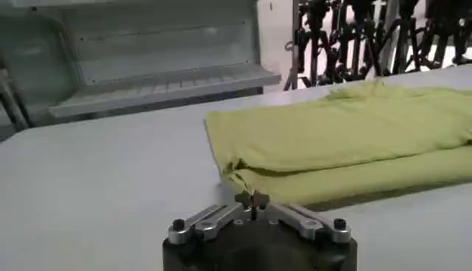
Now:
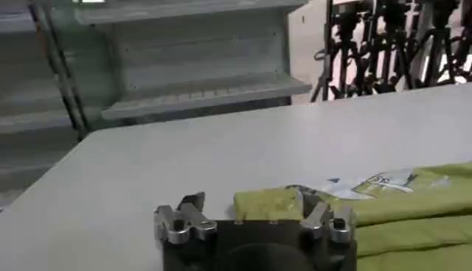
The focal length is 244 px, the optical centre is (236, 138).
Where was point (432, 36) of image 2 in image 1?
[399, 26]
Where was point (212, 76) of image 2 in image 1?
[178, 68]
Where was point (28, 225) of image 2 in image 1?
out of view
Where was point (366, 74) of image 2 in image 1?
[337, 65]
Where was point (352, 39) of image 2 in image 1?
[322, 28]
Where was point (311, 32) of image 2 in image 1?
[281, 21]
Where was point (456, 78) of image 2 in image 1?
[421, 67]
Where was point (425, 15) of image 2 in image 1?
[393, 5]
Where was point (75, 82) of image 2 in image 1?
[13, 76]
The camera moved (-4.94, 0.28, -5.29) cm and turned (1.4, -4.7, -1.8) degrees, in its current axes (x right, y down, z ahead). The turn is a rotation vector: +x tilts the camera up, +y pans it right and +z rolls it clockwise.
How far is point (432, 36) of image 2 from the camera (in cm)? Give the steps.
Same point in image 1: (399, 26)
Lens distortion: small
Without the rotation = (399, 26) rotated by (-1.4, 4.7, 1.8) degrees = (431, 32)
Shift in y = 32 − 36 = -4 px, too small to triangulate
Depth ≈ 132.3 cm
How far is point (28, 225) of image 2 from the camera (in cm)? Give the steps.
Same point in image 1: out of view, so can't triangulate
Depth ≈ 29.5 cm
